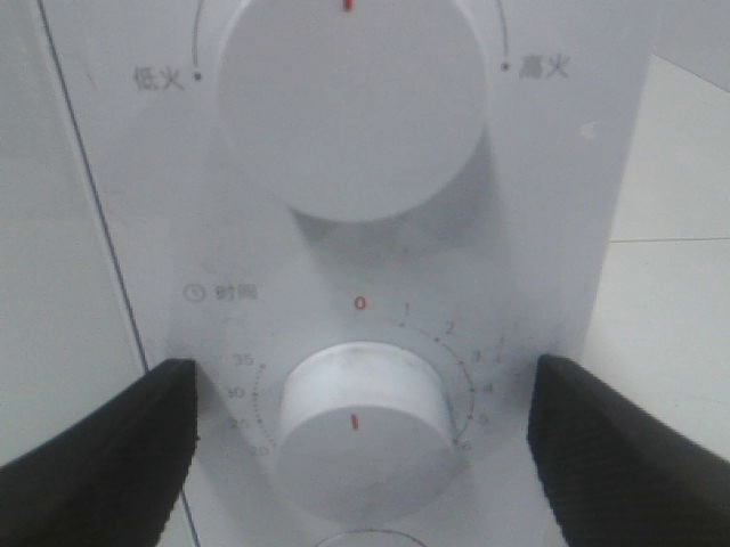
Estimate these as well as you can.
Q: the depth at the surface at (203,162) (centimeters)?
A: The surface at (203,162) lies at roughly 9.9 cm from the camera.
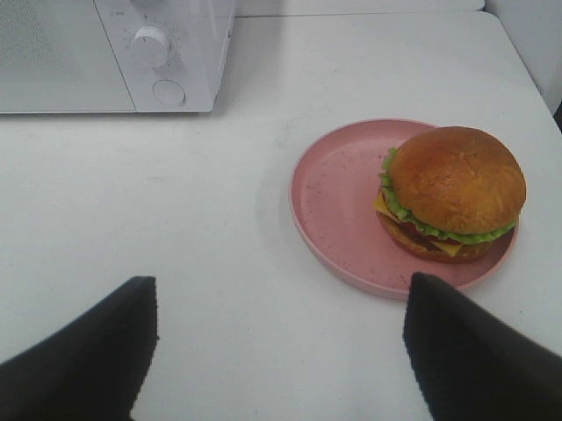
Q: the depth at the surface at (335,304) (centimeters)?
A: The surface at (335,304) lies at roughly 38.0 cm from the camera.
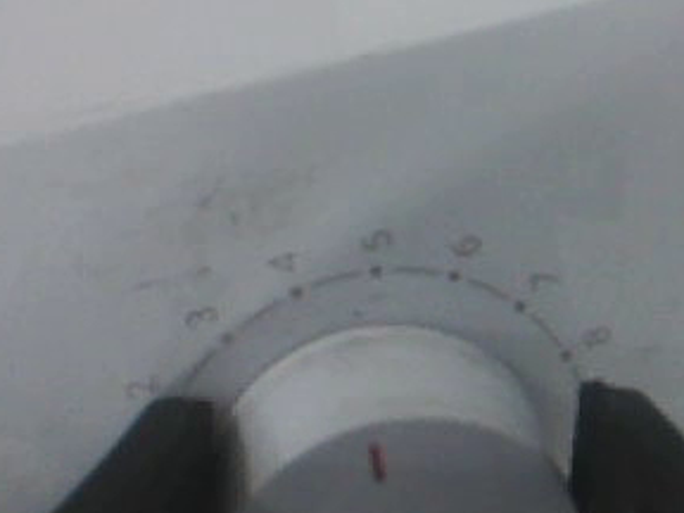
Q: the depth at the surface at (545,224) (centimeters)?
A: The surface at (545,224) lies at roughly 12.3 cm from the camera.
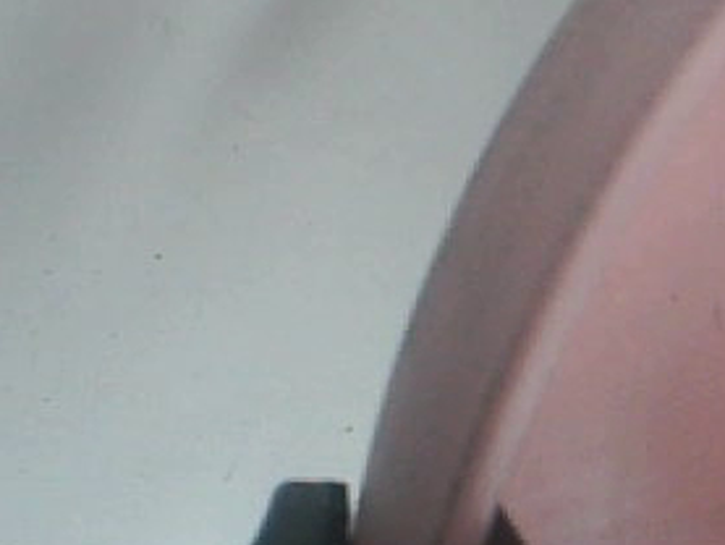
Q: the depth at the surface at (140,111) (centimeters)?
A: The surface at (140,111) lies at roughly 23.8 cm from the camera.
